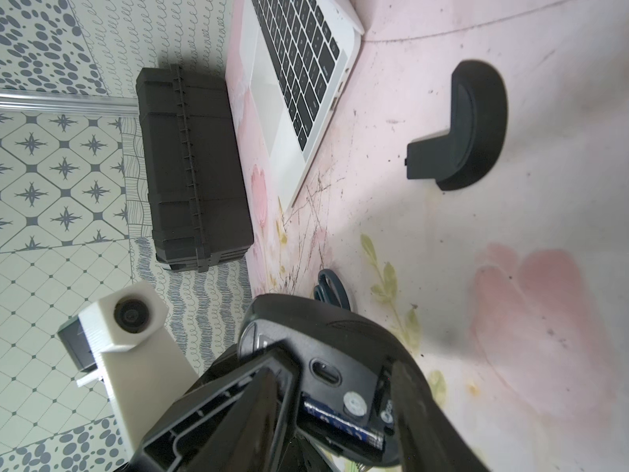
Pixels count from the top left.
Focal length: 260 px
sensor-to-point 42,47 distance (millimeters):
557
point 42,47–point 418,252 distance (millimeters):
810
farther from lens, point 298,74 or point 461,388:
point 298,74
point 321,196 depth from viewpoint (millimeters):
267
